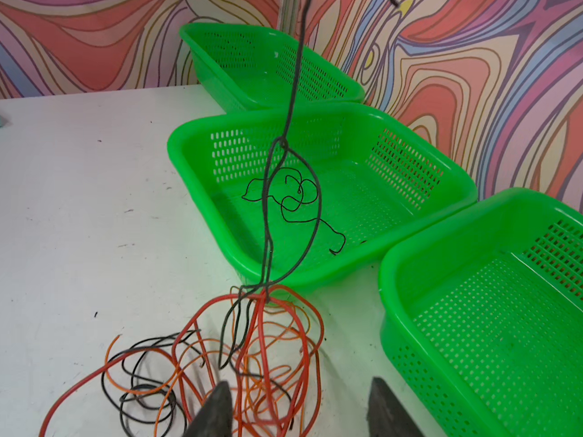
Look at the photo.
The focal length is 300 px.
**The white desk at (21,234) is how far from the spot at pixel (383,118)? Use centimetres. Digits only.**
52.8

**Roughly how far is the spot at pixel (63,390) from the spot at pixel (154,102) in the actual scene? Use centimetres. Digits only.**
50.0

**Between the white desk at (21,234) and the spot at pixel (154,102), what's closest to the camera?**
white desk at (21,234)

